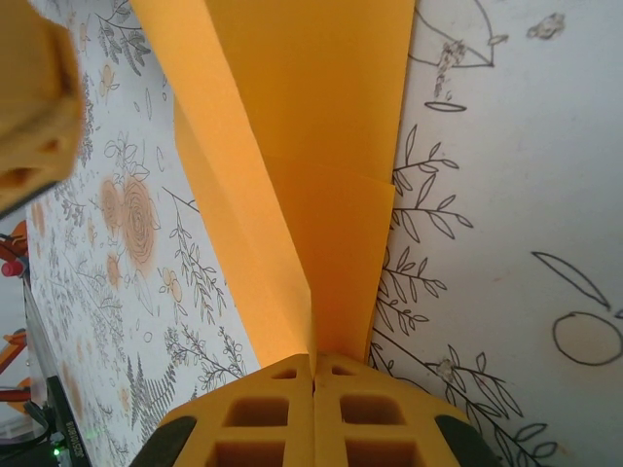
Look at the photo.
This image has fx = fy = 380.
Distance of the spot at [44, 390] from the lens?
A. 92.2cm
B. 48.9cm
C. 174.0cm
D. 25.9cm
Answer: B.
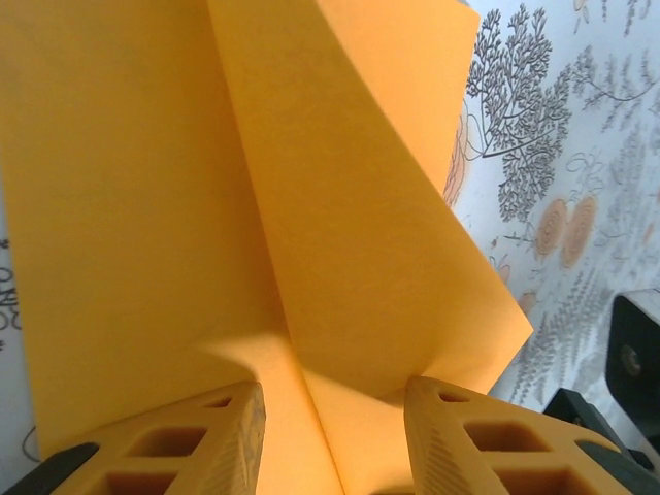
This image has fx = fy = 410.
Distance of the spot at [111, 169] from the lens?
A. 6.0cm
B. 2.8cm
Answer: A.
